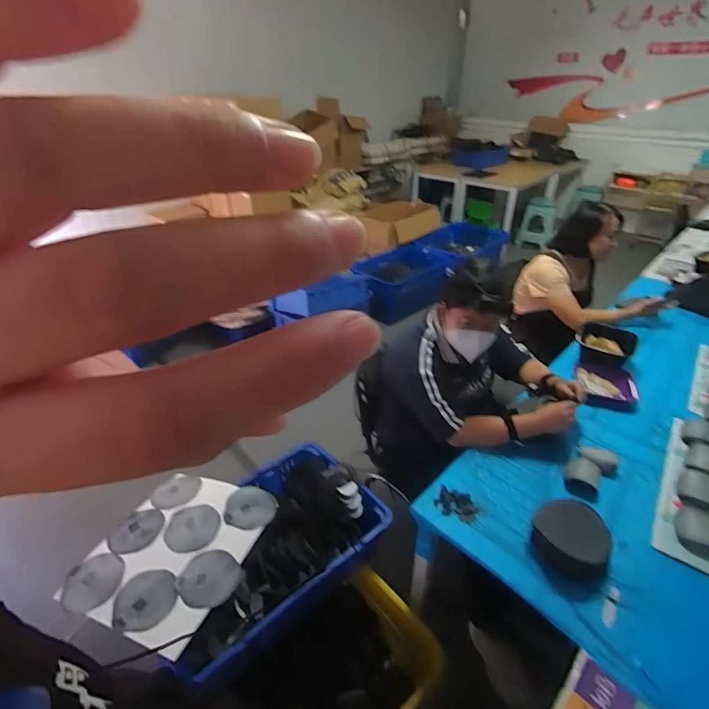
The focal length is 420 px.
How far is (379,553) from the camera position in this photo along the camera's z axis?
4.653 ft

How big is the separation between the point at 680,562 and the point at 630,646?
258 millimetres

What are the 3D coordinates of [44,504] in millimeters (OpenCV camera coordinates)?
(-925, 448, 1257)

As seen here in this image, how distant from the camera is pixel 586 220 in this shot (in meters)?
1.833

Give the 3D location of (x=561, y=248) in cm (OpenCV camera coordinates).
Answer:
(94.3, -48.3, 191.6)

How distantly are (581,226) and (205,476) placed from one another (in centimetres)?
183.4

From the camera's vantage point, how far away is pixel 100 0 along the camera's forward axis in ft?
0.215

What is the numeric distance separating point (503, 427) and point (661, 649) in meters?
0.552

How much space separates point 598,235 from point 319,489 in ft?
5.173

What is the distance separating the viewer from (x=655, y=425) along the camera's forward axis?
1360mm

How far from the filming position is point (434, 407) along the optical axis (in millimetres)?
1246

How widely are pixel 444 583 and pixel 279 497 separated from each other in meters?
0.695

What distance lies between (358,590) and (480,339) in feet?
2.934

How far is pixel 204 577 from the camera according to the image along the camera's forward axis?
1108mm

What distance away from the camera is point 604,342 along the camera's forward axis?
5.143ft

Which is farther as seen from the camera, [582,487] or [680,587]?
[582,487]

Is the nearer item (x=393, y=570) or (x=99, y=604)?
(x=99, y=604)

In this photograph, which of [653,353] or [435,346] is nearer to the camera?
[435,346]

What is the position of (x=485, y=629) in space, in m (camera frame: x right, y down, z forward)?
(0.426, 0.890, 1.362)

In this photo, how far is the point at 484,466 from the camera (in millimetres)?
1149

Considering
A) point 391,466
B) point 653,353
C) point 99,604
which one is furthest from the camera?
point 653,353

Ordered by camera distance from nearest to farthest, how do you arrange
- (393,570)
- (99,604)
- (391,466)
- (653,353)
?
(99,604)
(393,570)
(391,466)
(653,353)

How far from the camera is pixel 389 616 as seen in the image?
1263 millimetres
